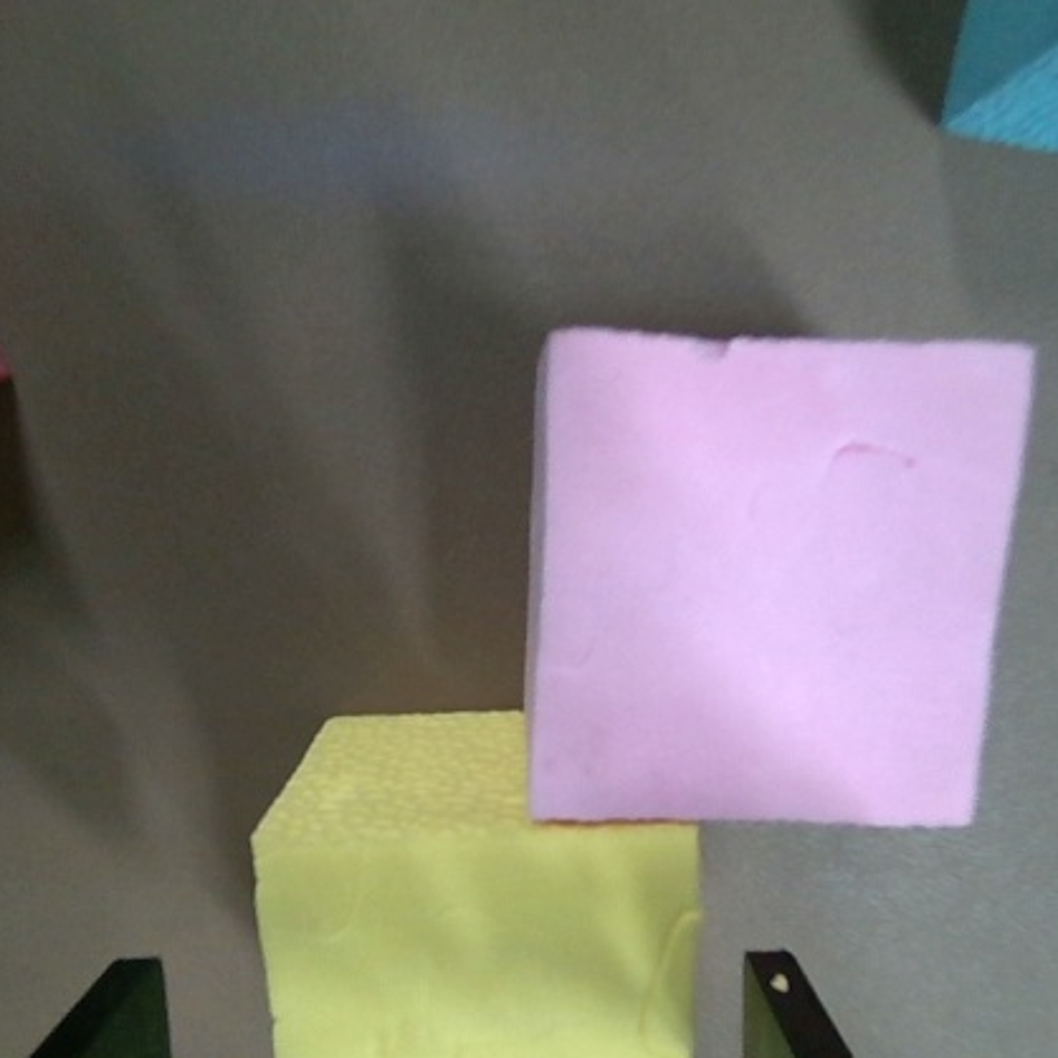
compared to the pale pink block seen at x=773, y=520, the yellow block seen at x=479, y=968 is more to the left in this shot.
The answer for where the pale pink block seen at x=773, y=520 is vertically in the image relative to the yellow block seen at x=479, y=968 is up.
